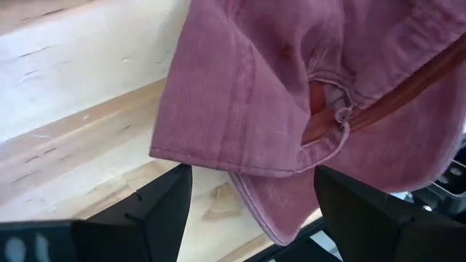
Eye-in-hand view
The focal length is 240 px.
Taking the maroon hat located at (314,82) as the fixed target, in which direction, right or left, must the brim located at (395,155) travel within the frame?
=> Left.
Up or down in the image: which way must the brim located at (395,155) move to reach the maroon hat located at (314,82)?
=> Up.
Moving forward 9 centimetres, would the gripper's fingertips go farther than the maroon hat located at (314,82)? Return a boolean.
=> True
